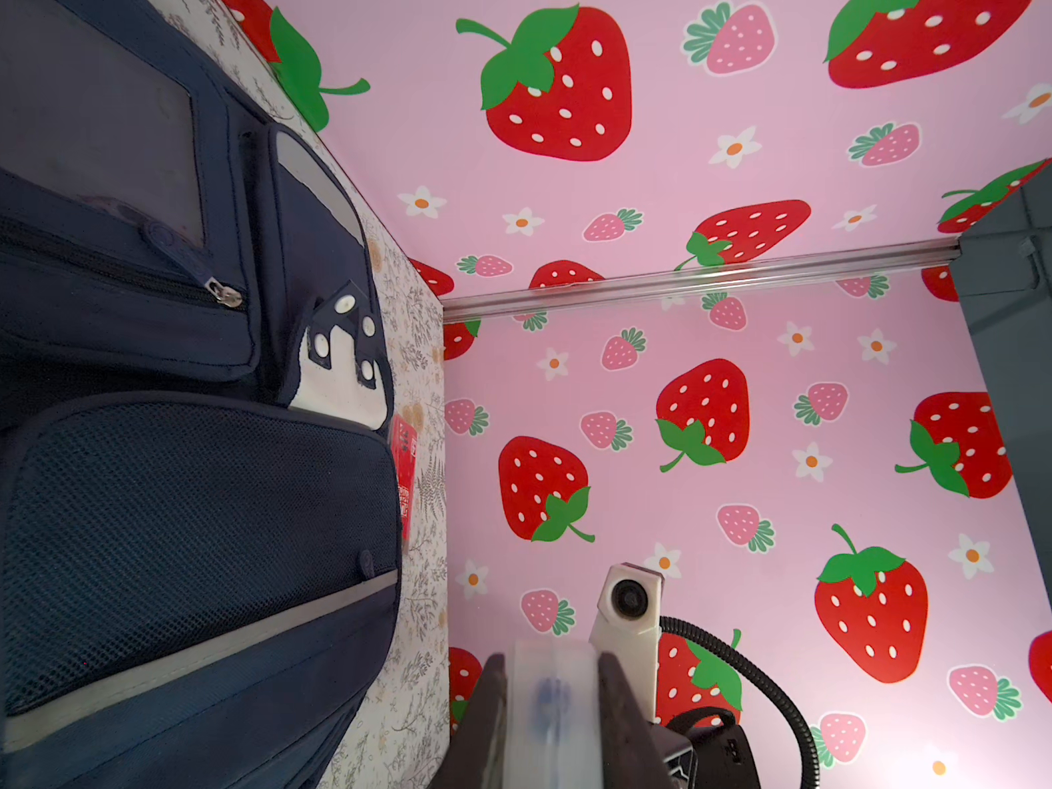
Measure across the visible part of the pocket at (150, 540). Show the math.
Physical size: about 12.6 cm
Edges: (104, 395), (205, 708)
Size in the image = sqrt((205 - 104)^2 + (708 - 395)^2) = 329 px
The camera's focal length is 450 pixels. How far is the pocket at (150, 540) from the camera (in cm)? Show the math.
Depth = focal length * physical size / size in the image = 450 * 12.6 / 329 = 17.2 cm
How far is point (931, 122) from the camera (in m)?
0.557
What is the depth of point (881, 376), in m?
0.789
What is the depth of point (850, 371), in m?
0.797
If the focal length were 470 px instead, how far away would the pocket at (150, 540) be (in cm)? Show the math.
Depth = focal length * physical size / size in the image = 470 * 12.6 / 329 = 18.0 cm
